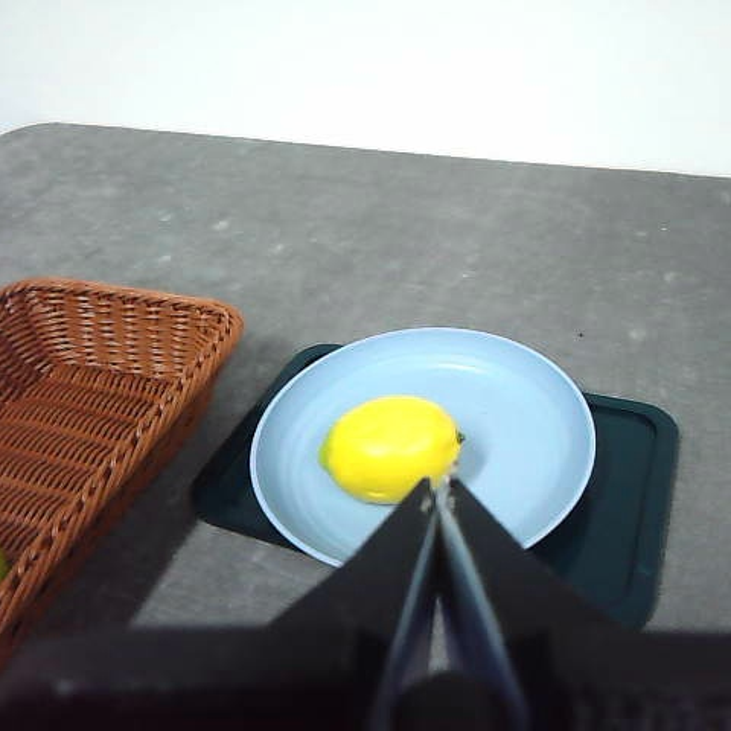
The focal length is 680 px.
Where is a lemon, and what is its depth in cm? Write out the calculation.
Location: (392, 446)
Endpoints: (332, 476), (451, 417)
Span in pixels = √((451 − 332)² + (476 − 417)²) = 133 px
Physical span ≈ 7.2 cm
Depth = focal length × physical span ÷ span in pixels = 680 × 7.2 ÷ 133 = 36.8 cm
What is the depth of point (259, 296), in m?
0.581
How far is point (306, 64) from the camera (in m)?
0.770
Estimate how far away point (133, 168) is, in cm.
79.6
